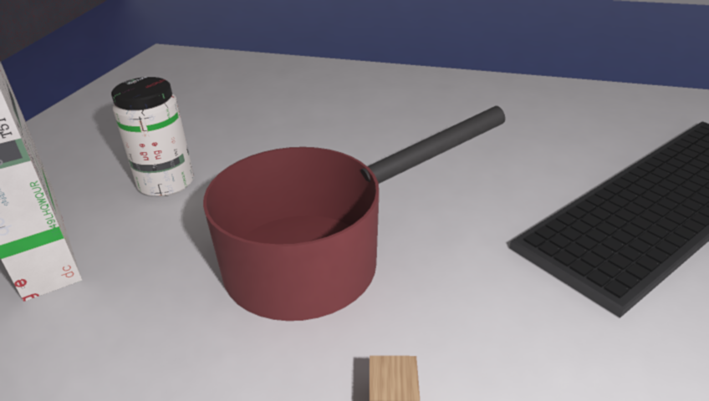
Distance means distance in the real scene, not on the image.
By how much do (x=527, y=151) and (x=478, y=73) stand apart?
0.287 metres

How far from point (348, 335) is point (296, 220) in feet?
0.594

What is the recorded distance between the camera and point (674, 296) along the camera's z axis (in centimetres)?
53.1

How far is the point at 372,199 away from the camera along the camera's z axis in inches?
21.93

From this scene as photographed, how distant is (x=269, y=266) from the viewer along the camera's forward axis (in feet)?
1.557

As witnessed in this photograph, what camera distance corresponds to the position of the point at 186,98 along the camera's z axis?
935mm

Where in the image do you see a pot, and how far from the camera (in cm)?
[305,212], 64.2 cm

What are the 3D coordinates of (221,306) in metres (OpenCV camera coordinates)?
(-0.131, 0.104, 0.533)

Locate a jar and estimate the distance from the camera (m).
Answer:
(152, 135), 0.636 m

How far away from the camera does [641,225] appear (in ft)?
1.954

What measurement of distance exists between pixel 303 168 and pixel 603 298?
33.5cm

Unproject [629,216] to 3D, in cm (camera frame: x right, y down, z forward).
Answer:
(30.9, 1.8, 60.8)

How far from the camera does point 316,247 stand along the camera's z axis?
46.6 cm

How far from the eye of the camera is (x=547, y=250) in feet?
1.854

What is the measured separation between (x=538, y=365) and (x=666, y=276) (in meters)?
0.188

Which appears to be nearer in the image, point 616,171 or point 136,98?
point 136,98

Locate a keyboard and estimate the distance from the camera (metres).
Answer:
(629, 226), 0.594 metres

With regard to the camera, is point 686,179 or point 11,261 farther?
point 686,179

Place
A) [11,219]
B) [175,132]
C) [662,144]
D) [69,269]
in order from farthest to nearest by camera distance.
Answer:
[662,144]
[175,132]
[69,269]
[11,219]

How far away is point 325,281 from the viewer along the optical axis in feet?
1.620
